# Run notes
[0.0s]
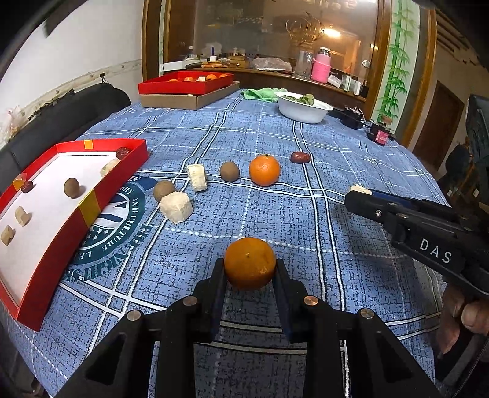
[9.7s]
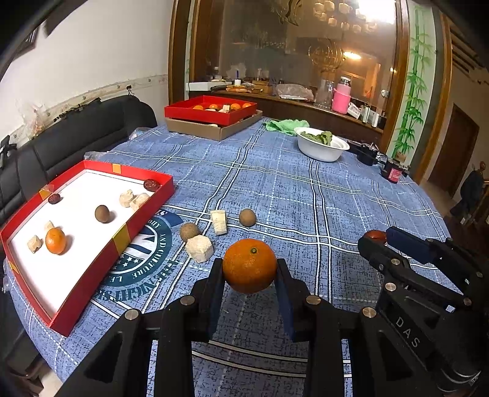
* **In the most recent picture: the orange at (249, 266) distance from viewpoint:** 102 mm
